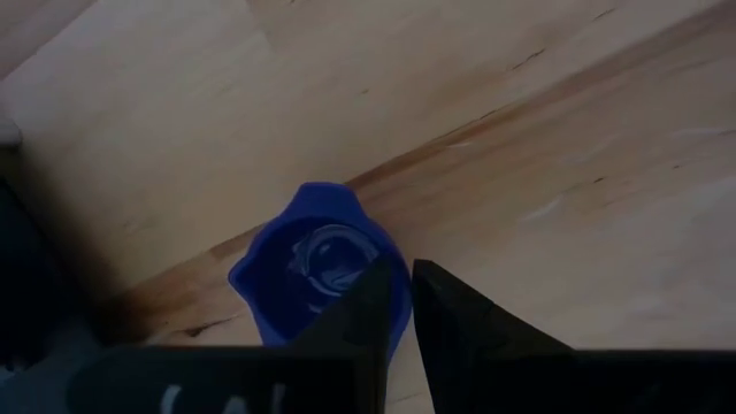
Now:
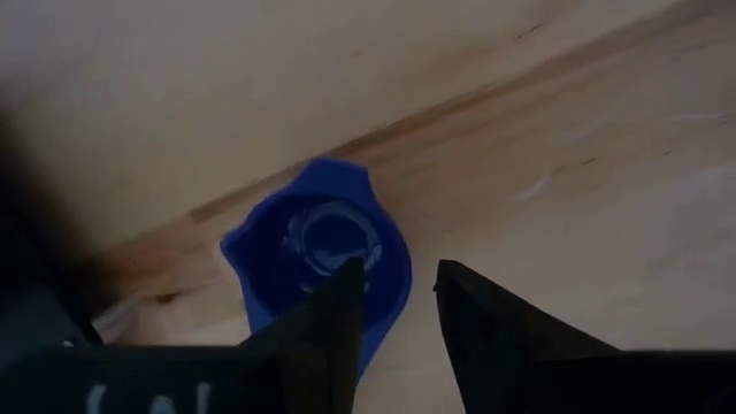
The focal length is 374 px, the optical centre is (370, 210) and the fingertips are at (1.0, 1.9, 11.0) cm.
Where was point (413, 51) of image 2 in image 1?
[417, 84]
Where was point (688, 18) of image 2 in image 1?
[687, 37]
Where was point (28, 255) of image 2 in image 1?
[66, 296]
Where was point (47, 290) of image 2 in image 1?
[84, 329]
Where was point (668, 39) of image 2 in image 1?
[669, 58]
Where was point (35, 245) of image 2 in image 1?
[72, 286]
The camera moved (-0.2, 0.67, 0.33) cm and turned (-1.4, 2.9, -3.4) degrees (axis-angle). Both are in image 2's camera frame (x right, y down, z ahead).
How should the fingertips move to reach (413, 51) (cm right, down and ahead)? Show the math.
In image 1: (417, 84)
Lens distortion: small
Without the rotation = (417, 84) rotated by (1.4, -2.9, 3.4) degrees = (406, 77)
Shift in y = 77 - 51 = 26 px
Pixels from centre = 77 - 210 = -133 px
Depth = (focal length × move down - pixels from centre × move ahead) / shift = (374 × 0.67 - (-133) × 0.33) / 26 = (250.58 - (-43.89)) / 26 = 294.47 / 26 = 11.3 cm
Right of the camera = (x - centre x) × depth / focal length = (413 - 370) × 11.3 / 374 = 1.3 cm
Down from the camera = (y - centre y) × depth / focal length = (51 - 210) × 11.3 / 374 = -4.8 cm
From the fingertips = (right, down, depth) - fingertips = (1.3, -4.8, 11.3) - (1.0, 1.9, 11.0) = (0.3, -6.7, 0.3) cm
If I closed now, would that point be between the fingertips? no
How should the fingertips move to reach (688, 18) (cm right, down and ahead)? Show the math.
In image 1: (687, 37)
Lens distortion: small
Without the rotation = (687, 37) rotated by (1.4, -2.9, 3.4) degrees = (668, 51)
Shift in y = 51 - 18 = 33 px
Pixels from centre = 51 - 210 = -159 px
Depth = (focal length × move down - pixels from centre × move ahead) / shift = (374 × 0.67 - (-159) × 0.33) / 33 = (250.58 - (-52.47)) / 33 = 303.05 / 33 = 9.2 cm
Right of the camera = (x - centre x) × depth / focal length = (688 - 370) × 9.2 / 374 = 7.8 cm
Down from the camera = (y - centre y) × depth / focal length = (18 - 210) × 9.2 / 374 = -4.7 cm
From the fingertips = (right, down, depth) - fingertips = (7.8, -4.7, 9.2) - (1.0, 1.9, 11.0) = (6.8, -6.6, -1.8) cm
If I closed now, would that point be between the fingertips? no
